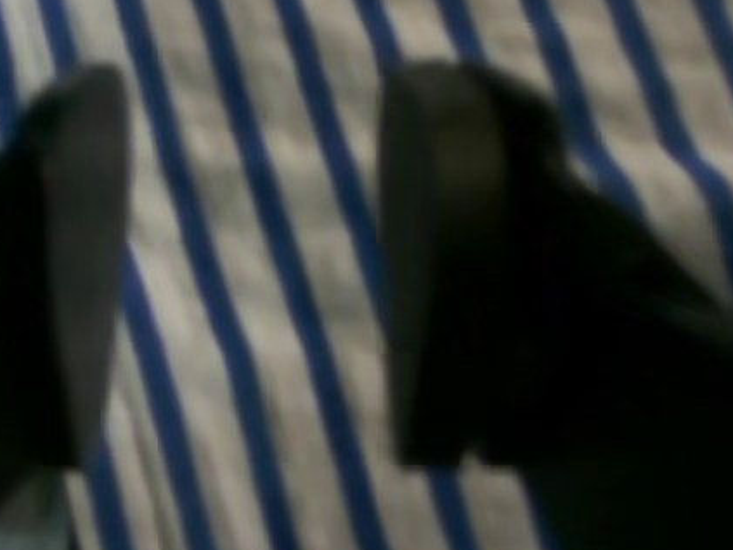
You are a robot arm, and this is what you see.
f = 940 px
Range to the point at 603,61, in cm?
Approx. 20.6 cm.
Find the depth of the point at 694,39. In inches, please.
Approx. 8.1 in.
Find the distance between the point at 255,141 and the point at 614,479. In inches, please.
Approx. 5.4 in.
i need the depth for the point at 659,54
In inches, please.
Approx. 8.1 in.
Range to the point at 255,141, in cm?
Approx. 20.5 cm.
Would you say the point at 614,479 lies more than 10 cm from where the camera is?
No.
